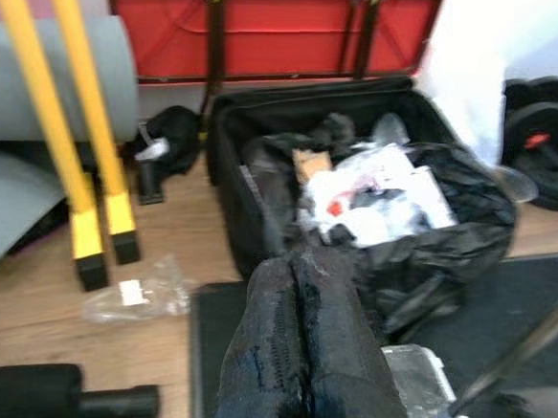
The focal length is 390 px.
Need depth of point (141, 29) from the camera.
0.89 m
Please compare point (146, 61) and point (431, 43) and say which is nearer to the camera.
point (146, 61)
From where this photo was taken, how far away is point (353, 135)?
0.85 m
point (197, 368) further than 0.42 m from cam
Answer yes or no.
yes
